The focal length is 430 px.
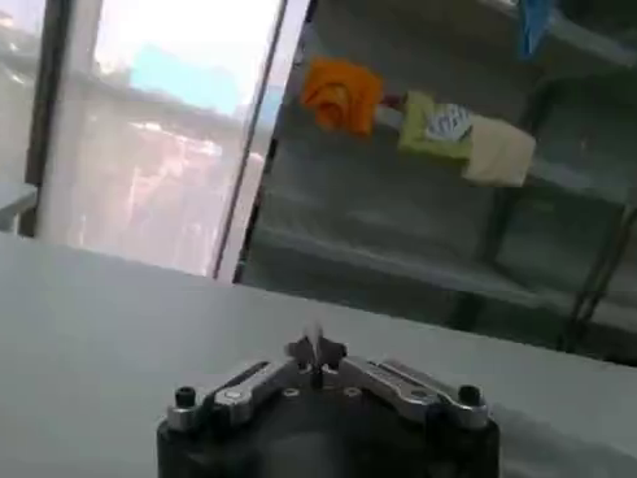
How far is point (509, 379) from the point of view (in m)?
0.51

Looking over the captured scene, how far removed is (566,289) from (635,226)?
0.24 m

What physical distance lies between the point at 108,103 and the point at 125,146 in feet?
0.51

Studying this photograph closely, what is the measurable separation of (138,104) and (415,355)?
137.3 cm

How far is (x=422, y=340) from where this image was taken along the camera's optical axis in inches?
21.18

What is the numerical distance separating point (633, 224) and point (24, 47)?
1.92 meters

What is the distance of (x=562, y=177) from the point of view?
4.081 ft

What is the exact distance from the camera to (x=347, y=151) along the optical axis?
144.8cm

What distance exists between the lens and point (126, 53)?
1424 millimetres

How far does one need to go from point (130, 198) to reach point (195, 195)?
0.787ft

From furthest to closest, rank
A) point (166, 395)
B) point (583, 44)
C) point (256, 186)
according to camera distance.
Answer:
point (583, 44)
point (256, 186)
point (166, 395)

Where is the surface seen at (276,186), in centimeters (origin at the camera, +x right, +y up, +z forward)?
(-14.2, 17.6, 143.5)

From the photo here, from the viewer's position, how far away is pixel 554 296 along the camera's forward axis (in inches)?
51.41

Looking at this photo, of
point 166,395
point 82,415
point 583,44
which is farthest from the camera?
point 583,44

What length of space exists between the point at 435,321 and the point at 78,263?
1442 millimetres

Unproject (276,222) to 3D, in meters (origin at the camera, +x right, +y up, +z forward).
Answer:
(-0.113, 0.043, 1.140)

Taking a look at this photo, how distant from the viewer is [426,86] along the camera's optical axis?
1.48m

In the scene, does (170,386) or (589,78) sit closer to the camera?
(170,386)

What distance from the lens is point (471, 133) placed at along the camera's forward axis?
3.670ft

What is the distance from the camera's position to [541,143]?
156.0 centimetres

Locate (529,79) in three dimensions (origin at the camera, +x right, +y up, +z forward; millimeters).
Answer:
(725, 548, 1530)

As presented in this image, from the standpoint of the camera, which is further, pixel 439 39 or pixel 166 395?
pixel 439 39
